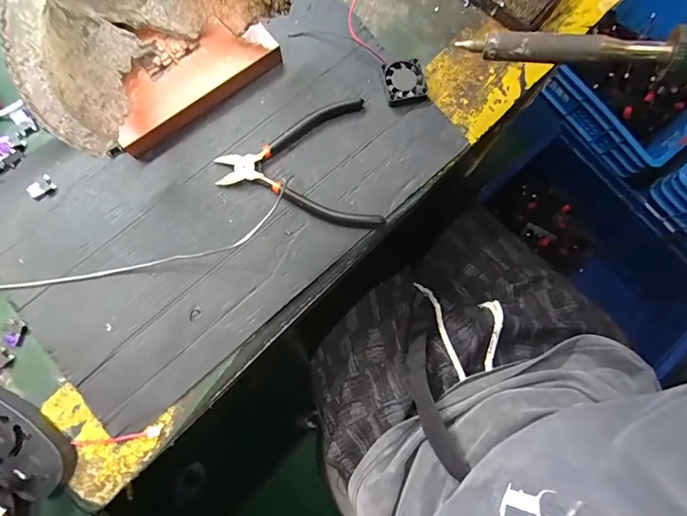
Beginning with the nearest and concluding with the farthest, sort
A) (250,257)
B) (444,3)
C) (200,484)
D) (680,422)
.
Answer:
(680,422) → (250,257) → (444,3) → (200,484)

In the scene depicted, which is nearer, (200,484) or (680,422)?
(680,422)

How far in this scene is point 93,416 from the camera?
338mm

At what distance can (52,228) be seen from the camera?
363mm

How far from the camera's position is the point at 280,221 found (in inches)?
14.64

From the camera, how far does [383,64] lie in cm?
38.9

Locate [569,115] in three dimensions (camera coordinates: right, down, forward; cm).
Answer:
(52.4, -33.1, 92.8)

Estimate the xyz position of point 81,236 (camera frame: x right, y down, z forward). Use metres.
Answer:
(-0.234, -0.019, 0.364)

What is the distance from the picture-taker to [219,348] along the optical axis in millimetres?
351

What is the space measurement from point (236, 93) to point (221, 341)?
23.3 centimetres

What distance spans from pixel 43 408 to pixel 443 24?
1.698 ft

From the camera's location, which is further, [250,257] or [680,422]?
[250,257]

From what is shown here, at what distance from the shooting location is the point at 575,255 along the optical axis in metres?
1.10

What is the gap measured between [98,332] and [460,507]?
32.1 centimetres

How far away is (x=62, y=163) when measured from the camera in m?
0.37

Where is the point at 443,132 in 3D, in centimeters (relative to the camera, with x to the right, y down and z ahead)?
(9.8, -12.3, 39.4)

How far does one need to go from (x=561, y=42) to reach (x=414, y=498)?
1.313 ft

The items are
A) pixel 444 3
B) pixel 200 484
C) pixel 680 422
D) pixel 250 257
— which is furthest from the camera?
pixel 200 484

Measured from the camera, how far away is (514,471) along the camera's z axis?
261 millimetres

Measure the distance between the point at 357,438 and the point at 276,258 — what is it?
0.714 ft

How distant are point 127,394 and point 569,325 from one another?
1.536 feet

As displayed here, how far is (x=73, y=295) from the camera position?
0.35 m

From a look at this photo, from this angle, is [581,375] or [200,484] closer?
[581,375]
